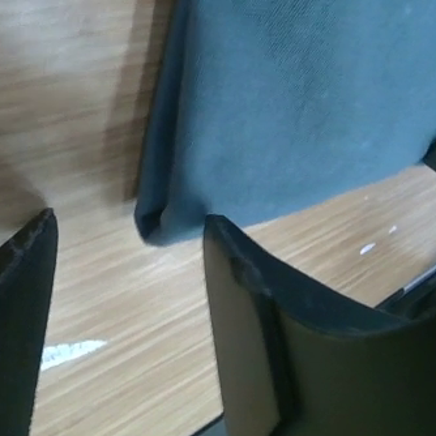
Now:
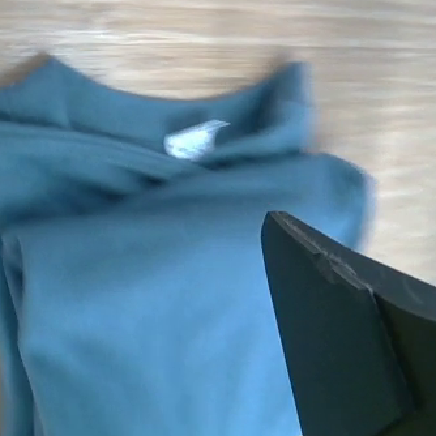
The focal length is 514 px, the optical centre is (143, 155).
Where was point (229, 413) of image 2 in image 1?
out of view
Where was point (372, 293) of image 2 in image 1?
on the gripper
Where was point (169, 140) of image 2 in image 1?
out of view
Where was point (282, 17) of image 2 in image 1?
out of view
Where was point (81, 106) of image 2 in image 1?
out of view
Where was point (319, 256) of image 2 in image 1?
on the gripper
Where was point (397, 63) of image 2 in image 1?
out of view
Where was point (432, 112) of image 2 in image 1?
out of view
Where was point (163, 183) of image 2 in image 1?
out of view
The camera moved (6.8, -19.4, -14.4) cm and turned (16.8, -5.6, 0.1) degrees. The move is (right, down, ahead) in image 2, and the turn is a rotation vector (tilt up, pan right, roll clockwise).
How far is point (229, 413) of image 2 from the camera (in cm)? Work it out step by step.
In image 1: out of view, so can't triangulate
Depth ≈ 27.7 cm
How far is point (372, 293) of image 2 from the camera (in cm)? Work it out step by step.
In image 1: it moves with the camera, so can't triangulate
Depth ≈ 8.5 cm
